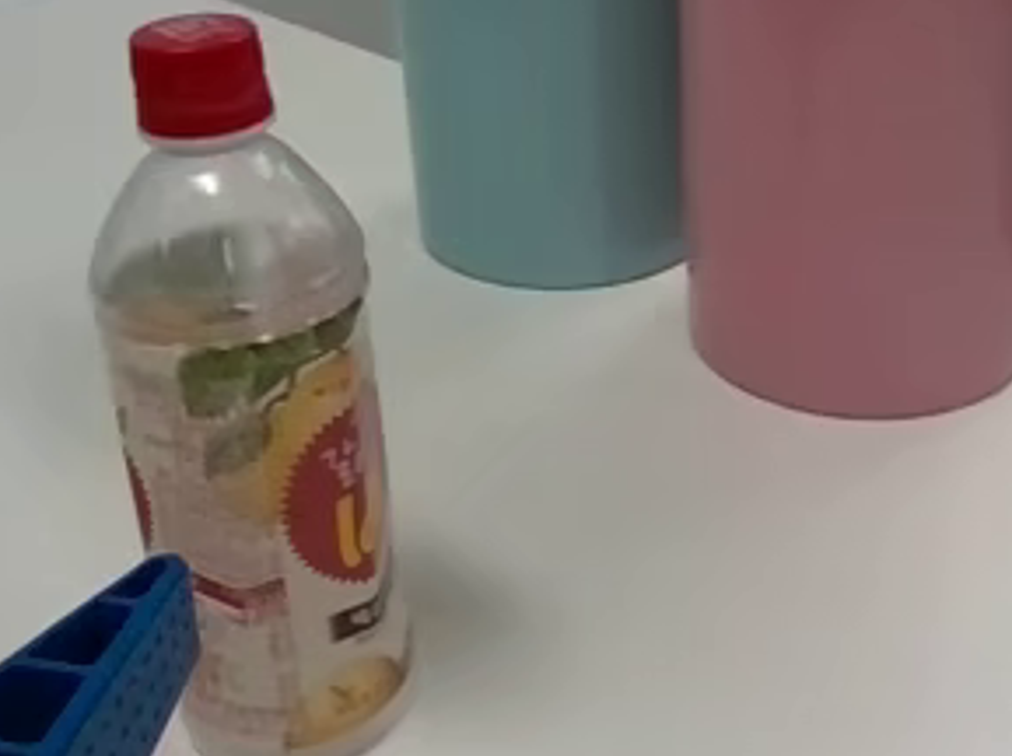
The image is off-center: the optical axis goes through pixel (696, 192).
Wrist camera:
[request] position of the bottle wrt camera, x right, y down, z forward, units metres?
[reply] (-0.110, 0.027, 0.324)
